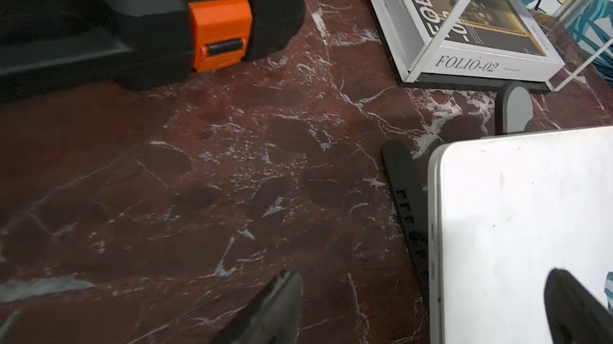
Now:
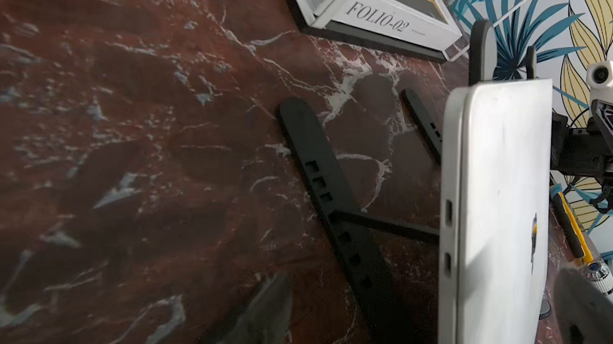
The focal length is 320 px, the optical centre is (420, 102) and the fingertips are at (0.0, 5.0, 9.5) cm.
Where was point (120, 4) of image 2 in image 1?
[282, 88]
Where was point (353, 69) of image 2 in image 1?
[442, 112]
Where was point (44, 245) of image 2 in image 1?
[239, 236]
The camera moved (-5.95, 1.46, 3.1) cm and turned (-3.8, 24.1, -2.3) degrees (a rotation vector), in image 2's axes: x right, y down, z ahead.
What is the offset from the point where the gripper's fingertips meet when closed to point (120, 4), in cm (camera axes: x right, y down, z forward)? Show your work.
In image 1: (282, 88)
Lens distortion: small
Corrected for the turn = (282, 88) rotated by (3.8, -24.1, 2.3) degrees = (71, 46)
Shift in x = 71 - 120 = -49 px
Pixels from centre = 71 - 420 = -349 px
Depth = (focal length * move right - pixels from centre * move ahead) / shift = (320 * (-5.95) - (-349) * 3.1) / (-49) = (-1904 - (-1081.9)) / (-49) = -822.1 / (-49) = 16.8 cm
Right of the camera: about -15.8 cm
Down from the camera: about -4.8 cm
From the fingertips = (right, down, depth) - fingertips = (-15.8, -4.8, 16.8) - (0.0, 5.0, 9.5) = (-15.8, -9.8, 7.3) cm
If I closed now, would that point be between the fingertips? no
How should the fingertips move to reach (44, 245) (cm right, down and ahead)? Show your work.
In image 1: (239, 236)
Lens distortion: small
Corrected for the turn = (239, 236) rotated by (3.8, -24.1, 2.3) degrees = (-10, 253)
Shift in x = -10 - 44 = -54 px
Pixels from centre = -10 - 420 = -430 px
Depth = (focal length * move right - pixels from centre * move ahead) / shift = (320 * (-5.95) - (-430) * 3.1) / (-54) = (-1904 - (-1333)) / (-54) = -571 / (-54) = 10.6 cm
Right of the camera: about -12.5 cm
Down from the camera: about 4.4 cm
From the fingertips = (right, down, depth) - fingertips = (-12.5, 4.4, 10.6) - (0.0, 5.0, 9.5) = (-12.5, -0.6, 1.1) cm
If I closed now, would that point be between the fingertips? no
